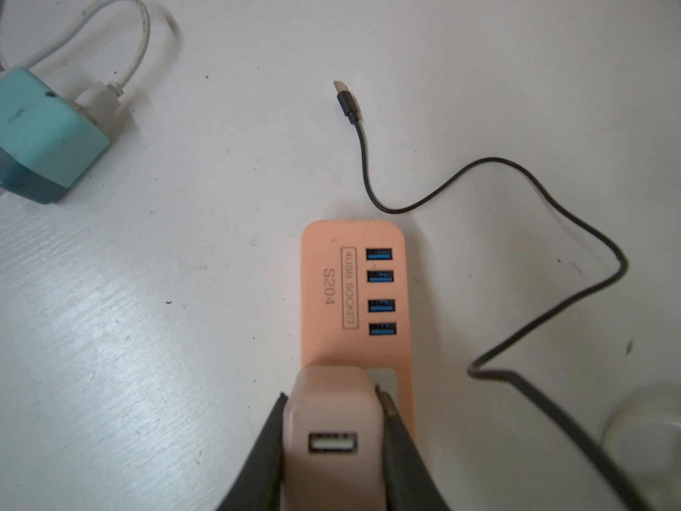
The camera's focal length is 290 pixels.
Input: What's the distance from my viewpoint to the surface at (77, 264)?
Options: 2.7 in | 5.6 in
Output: 5.6 in
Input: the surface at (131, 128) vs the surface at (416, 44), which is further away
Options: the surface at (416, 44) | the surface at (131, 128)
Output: the surface at (416, 44)
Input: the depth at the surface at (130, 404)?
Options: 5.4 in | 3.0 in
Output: 5.4 in
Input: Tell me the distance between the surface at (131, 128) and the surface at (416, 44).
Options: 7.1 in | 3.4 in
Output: 7.1 in
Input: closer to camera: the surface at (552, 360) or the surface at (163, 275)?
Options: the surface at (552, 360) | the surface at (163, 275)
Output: the surface at (163, 275)
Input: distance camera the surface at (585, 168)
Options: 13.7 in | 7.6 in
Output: 7.6 in
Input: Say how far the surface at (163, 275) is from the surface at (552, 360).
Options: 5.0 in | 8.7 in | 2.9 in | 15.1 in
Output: 8.7 in
